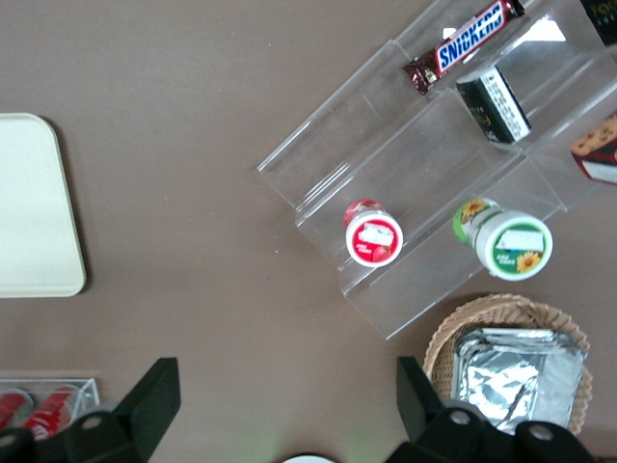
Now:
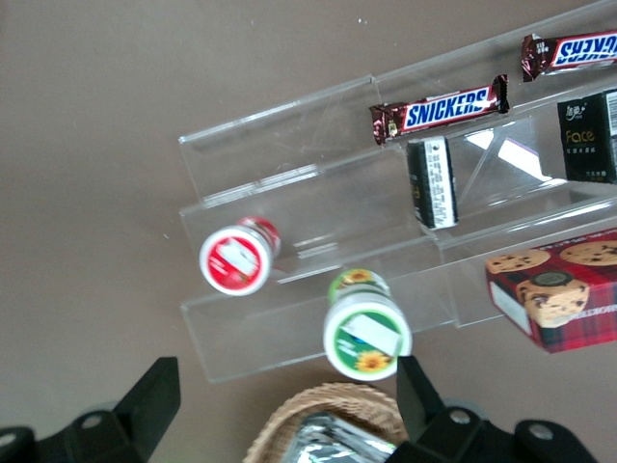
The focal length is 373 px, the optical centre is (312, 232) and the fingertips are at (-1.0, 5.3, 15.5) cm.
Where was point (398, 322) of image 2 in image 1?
[536, 223]
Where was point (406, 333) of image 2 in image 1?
[545, 228]
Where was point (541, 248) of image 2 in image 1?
[613, 115]
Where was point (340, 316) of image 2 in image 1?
[491, 239]
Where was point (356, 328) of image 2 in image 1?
[506, 242]
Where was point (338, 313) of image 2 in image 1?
[489, 237]
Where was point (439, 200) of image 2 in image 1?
[509, 118]
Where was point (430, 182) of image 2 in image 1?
[497, 107]
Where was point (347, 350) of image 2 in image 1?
[507, 261]
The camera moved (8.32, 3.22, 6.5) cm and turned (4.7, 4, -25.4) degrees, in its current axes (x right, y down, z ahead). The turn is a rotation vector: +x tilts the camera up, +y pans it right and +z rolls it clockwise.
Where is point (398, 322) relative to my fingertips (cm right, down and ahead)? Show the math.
Match in image 1: (536, 223)
Lens distortion: small
Without the rotation = (536, 223) rotated by (-4.7, -4, 25.4) degrees = (481, 341)
Parallax in x = 481 − 398 = 83 px
Pixels from centre = 481 − 312 = 169 px
Depth = (focal length × move right − pixels from centre × move ahead) ÷ parallax = (373 × 8.32 − 169 × 6.5) ÷ 83 = (3103.36 − 1098.5) ÷ 83 = 2004.86 ÷ 83 = 24.2 cm
Right of the camera = (x − centre x) × depth ÷ focal length = (398 − 312) × 24.2 ÷ 373 = 5.6 cm
Down from the camera = (y − centre y) × depth ÷ focal length = (322 − 232) × 24.2 ÷ 373 = 5.8 cm
From the fingertips = (right, down, depth) − fingertips = (5.6, 5.8, 24.2) − (-1.0, 5.3, 15.5) = (6.6, 0.5, 8.7) cm
Would the fingertips close on that exact spot? no
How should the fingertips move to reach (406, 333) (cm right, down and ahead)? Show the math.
Match in image 1: (545, 228)
Lens distortion: small
Without the rotation = (545, 228) rotated by (-4.7, -4, 25.4) degrees = (487, 350)
Parallax in x = 487 − 406 = 81 px
Pixels from centre = 487 − 312 = 175 px
Depth = (focal length × move right − pixels from centre × move ahead) ÷ parallax = (373 × 8.32 − 175 × 6.5) ÷ 81 = (3103.36 − 1137.5) ÷ 81 = 1965.86 ÷ 81 = 24.3 cm
Right of the camera = (x − centre x) × depth ÷ focal length = (406 − 312) × 24.3 ÷ 373 = 6.1 cm
Down from the camera = (y − centre y) × depth ÷ focal length = (333 − 232) × 24.3 ÷ 373 = 6.6 cm
From the fingertips = (right, down, depth) − fingertips = (6.1, 6.6, 24.3) − (-1.0, 5.3, 15.5) = (7.1, 1.3, 8.8) cm
Would the fingertips close on that exact spot? no
